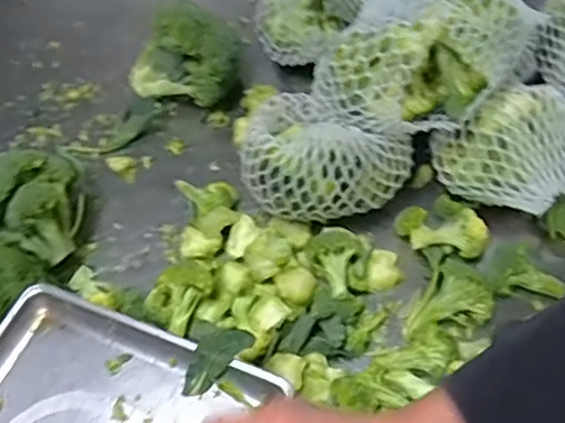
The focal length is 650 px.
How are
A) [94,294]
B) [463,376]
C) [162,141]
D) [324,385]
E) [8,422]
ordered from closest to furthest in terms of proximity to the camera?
[463,376]
[8,422]
[324,385]
[94,294]
[162,141]

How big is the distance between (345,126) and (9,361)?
0.353m

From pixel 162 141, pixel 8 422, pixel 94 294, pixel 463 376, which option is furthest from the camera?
pixel 162 141

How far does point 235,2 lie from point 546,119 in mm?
483

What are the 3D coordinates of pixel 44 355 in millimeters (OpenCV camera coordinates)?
(-188, 114, 520)

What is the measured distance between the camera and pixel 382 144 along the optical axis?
61.5cm

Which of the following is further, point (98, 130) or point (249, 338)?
point (98, 130)

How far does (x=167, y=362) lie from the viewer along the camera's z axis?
49.5cm

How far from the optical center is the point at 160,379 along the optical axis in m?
0.493

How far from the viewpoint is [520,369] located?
1.276 ft

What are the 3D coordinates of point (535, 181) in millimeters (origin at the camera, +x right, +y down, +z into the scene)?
(231, -28, 585)

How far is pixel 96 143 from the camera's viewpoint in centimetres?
78.5

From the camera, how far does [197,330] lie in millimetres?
608

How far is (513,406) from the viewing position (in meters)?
0.388

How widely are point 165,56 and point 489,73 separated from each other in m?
0.354

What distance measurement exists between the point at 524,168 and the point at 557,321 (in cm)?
24.1

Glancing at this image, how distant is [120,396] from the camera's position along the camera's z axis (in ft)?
1.608

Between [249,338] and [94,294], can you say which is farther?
[94,294]

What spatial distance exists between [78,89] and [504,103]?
51.8 cm

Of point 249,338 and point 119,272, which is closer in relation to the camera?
point 249,338

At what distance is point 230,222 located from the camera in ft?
2.183

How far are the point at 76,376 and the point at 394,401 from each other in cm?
26.0

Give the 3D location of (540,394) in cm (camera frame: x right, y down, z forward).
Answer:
(15.3, 10.9, 38.0)
